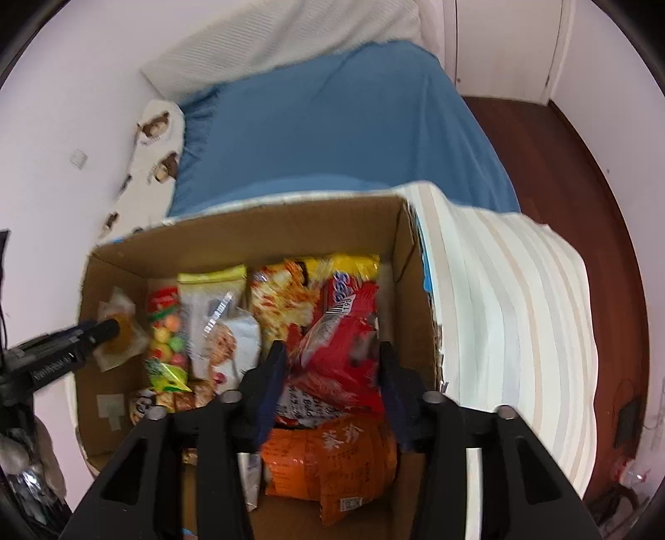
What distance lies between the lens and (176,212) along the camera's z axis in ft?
2.514

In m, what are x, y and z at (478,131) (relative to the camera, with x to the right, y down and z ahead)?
(0.394, -0.414, 0.533)

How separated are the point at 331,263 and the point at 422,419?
0.509 ft

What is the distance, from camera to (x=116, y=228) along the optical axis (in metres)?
0.707

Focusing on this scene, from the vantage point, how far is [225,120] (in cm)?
83.7

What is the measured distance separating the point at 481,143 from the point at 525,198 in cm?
59.4

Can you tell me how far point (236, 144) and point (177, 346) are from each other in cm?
80.1

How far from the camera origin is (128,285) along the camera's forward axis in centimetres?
23.9

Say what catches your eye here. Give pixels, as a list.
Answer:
- red snack packet (344, 332)
- orange packet (332, 469)

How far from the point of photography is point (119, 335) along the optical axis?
208 millimetres

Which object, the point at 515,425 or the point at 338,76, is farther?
the point at 338,76

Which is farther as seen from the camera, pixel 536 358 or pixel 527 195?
pixel 527 195

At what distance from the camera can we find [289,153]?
26.81 inches

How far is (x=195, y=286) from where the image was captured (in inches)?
9.40

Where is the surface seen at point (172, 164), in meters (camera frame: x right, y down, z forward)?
(-0.663, -0.482, 0.819)

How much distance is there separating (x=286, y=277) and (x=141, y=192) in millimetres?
980

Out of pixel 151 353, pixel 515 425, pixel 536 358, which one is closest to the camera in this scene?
pixel 515 425

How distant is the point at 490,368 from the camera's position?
16.8 cm
